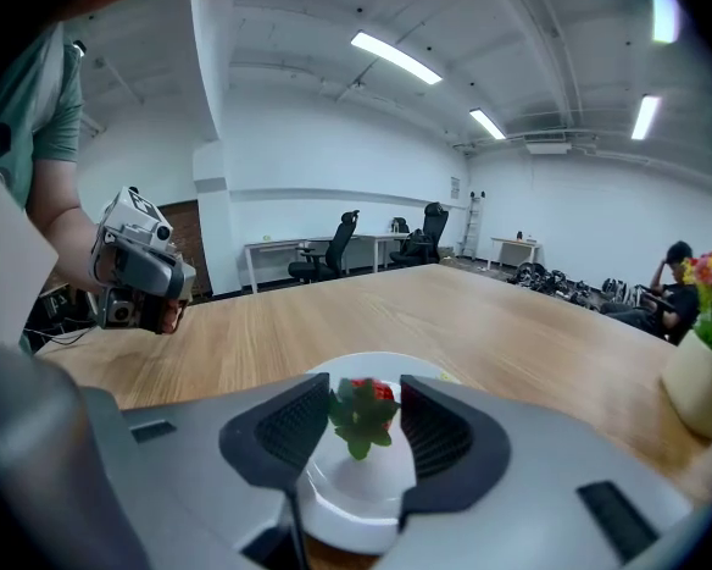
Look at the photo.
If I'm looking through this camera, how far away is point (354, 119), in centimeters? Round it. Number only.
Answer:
258
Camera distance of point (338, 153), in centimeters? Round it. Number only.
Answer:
268
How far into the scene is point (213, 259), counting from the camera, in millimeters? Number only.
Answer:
2228
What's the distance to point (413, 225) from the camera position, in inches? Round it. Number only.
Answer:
155
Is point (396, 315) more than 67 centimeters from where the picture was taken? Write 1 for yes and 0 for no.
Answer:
0
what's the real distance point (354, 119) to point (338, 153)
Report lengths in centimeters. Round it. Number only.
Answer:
75
